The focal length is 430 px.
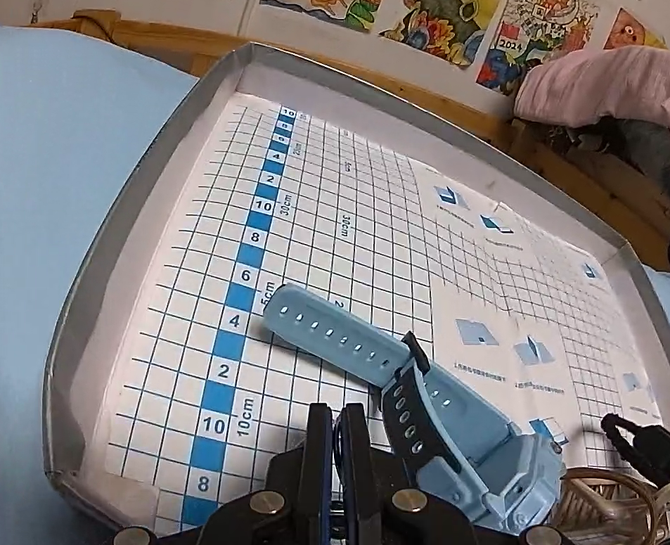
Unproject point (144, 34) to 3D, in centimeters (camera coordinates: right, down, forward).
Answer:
(-41.7, -53.7, 79.0)

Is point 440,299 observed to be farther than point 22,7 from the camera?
No

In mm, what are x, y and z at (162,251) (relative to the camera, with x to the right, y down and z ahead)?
(-62, -8, 148)

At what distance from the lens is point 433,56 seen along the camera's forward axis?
35.88 inches

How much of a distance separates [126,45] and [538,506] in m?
1.043

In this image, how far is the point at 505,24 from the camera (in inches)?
33.95

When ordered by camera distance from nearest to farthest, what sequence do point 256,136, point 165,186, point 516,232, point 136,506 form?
point 136,506 < point 165,186 < point 256,136 < point 516,232

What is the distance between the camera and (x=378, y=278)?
18.4 cm

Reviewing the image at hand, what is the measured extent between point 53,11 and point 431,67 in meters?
0.936

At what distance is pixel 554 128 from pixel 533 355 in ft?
2.595

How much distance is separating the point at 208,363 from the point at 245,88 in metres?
0.178

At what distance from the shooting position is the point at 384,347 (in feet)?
0.462

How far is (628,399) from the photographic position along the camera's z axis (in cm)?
21.8

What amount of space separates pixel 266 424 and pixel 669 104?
2.098ft

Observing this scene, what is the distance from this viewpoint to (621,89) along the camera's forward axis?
1.869 ft

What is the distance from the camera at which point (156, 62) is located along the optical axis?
23.2cm

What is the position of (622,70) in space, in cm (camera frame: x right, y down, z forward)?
(50.1, -36.7, 57.9)

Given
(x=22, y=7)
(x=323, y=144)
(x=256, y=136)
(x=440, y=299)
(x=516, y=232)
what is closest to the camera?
(x=440, y=299)

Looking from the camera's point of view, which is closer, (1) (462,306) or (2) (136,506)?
(2) (136,506)

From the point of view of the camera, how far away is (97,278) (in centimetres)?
10.7

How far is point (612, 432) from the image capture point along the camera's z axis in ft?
0.598

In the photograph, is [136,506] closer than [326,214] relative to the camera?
Yes

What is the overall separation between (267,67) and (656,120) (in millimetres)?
578
